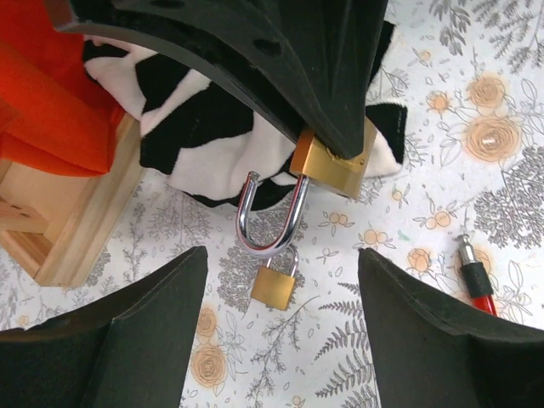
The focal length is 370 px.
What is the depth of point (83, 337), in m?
0.061
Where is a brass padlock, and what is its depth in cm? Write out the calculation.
Position in the image: (272, 291)
Opposite edges: (259, 268), (295, 280)
Size in the image = sqrt((295 - 259)^2 + (280 - 268)^2) = 38 px
Physical size: about 3.6 cm
Distance = focal length * physical size / size in the image = 370 * 3.6 / 38 = 35.1 cm
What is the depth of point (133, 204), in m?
0.421
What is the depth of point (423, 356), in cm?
8.0
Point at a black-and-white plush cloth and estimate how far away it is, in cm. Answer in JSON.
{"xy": [210, 140], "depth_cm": 29.4}
